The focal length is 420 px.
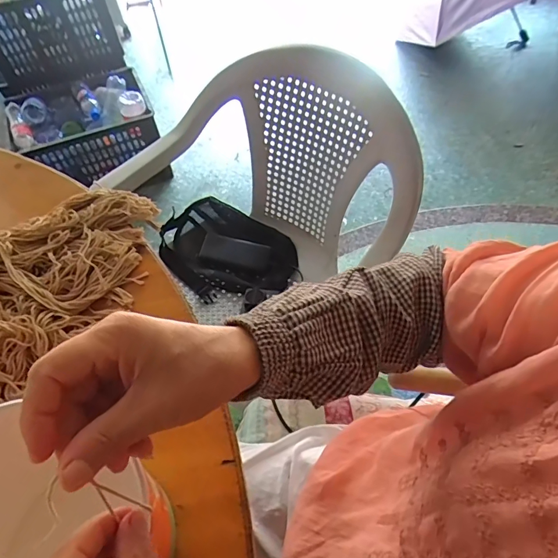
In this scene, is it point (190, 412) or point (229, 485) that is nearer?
point (190, 412)

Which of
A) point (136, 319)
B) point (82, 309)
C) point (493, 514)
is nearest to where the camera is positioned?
point (136, 319)

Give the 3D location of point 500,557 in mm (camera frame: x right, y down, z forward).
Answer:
(126, 159, 239)

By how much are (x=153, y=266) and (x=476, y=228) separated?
52.24 inches

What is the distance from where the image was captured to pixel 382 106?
674mm

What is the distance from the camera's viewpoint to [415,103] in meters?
1.910

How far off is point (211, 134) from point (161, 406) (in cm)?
159.9

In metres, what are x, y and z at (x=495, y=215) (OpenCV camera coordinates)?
(0.796, -0.232, 1.543)

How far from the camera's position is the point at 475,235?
1.512 m

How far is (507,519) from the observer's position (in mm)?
238

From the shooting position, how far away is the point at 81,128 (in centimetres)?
148.7

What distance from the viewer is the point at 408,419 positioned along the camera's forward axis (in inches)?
21.89

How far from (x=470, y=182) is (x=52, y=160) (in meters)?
1.537

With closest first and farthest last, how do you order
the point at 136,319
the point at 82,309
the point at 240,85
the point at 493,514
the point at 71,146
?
the point at 136,319
the point at 493,514
the point at 82,309
the point at 240,85
the point at 71,146

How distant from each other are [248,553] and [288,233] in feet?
2.419

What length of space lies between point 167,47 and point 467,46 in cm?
143.1

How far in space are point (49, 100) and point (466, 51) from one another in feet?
6.014

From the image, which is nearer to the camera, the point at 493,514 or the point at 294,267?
the point at 493,514

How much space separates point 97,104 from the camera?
143.7 centimetres

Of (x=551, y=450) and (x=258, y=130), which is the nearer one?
(x=551, y=450)

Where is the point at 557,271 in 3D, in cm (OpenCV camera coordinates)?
(17.1, -0.4, 25.8)

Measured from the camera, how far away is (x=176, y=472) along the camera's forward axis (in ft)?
1.224

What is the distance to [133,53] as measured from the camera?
2099 millimetres
